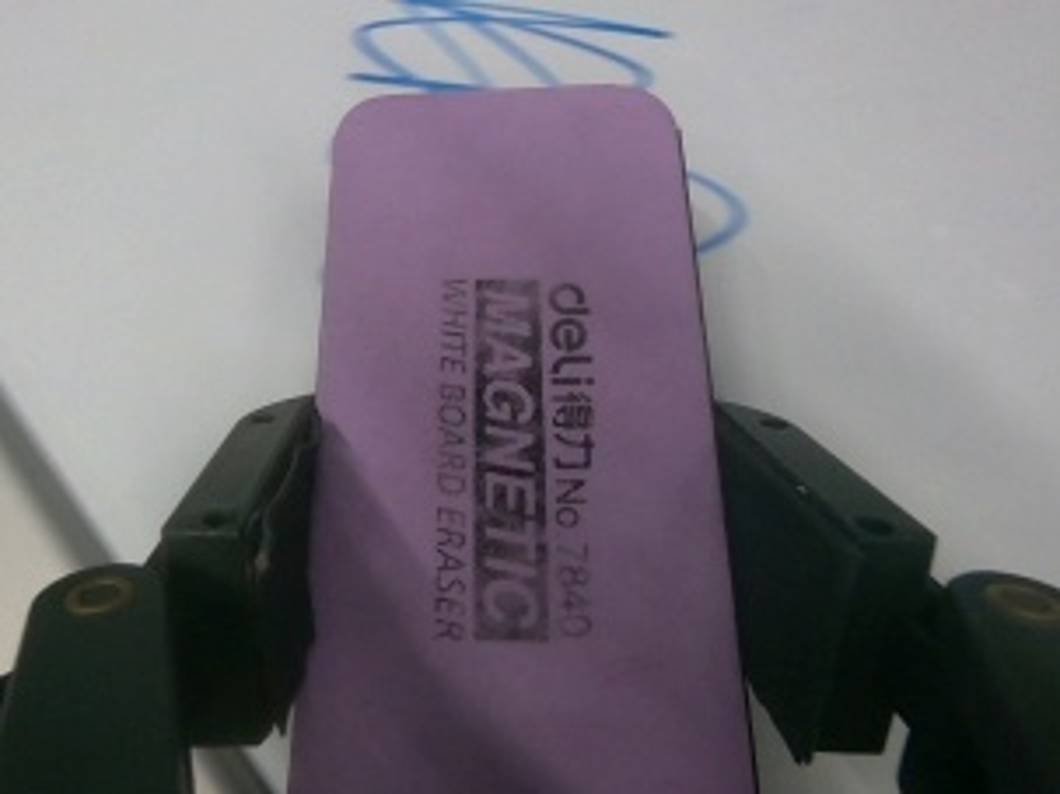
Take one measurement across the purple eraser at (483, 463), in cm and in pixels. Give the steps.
Actual span ≈ 4.5 cm
Edge pixels: (320, 463), (715, 463)
Span in pixels = 715 − 320 = 395 px
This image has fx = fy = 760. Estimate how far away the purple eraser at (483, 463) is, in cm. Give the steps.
Depth = focal length × actual span / span in pixels = 760 × 4.5 / 395 = 8.7 cm
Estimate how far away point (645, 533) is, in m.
0.084
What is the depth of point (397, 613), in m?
0.084
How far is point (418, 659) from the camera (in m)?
0.082
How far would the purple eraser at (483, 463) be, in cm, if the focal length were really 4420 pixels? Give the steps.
Depth = focal length × actual span / span in pixels = 4420 × 4.5 / 395 = 50.4 cm
